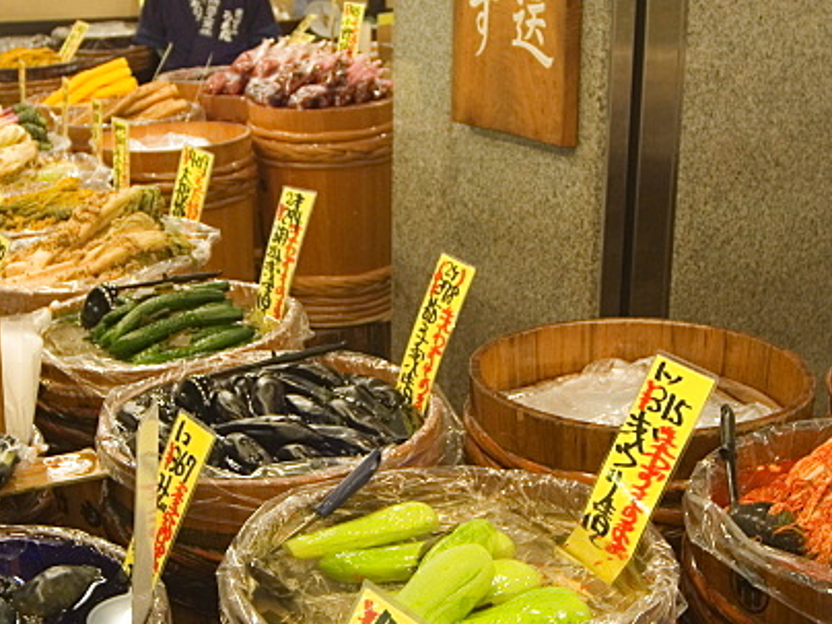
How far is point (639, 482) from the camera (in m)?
2.018
